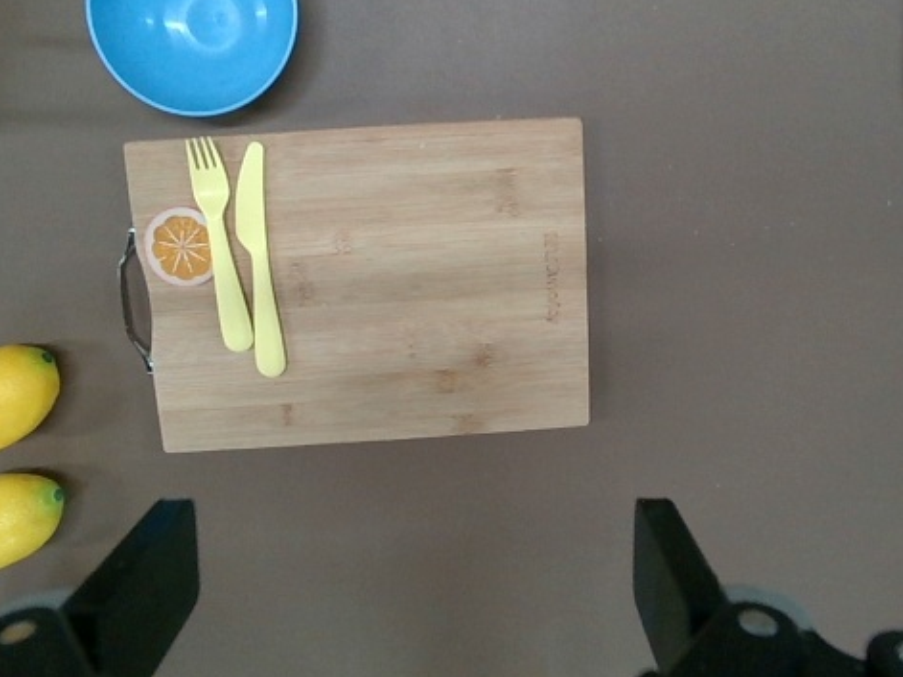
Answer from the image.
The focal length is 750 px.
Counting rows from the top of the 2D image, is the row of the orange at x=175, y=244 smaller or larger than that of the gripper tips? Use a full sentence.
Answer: The row number is smaller for the orange at x=175, y=244.
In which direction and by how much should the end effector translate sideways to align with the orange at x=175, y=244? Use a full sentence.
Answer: I need to move sideways to line up with the orange at x=175, y=244, and the move is 0.199 m to the left.
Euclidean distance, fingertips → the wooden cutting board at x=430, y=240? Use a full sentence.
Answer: The gap between the jaw tips and the wooden cutting board is about 0.384 m.
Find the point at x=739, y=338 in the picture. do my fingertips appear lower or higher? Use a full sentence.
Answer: In the picture, the fingertips appear lower than the point at x=739, y=338.
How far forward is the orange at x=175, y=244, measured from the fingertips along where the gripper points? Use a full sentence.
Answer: Projected onto the approach axis, the distance from the fingertips to the orange at x=175, y=244 comes to 0.374 m.
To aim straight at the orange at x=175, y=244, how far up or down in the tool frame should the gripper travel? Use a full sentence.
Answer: In the gripper's frame, the orange at x=175, y=244 sits relative to its pointing line, up or down, at 0.022 m up.
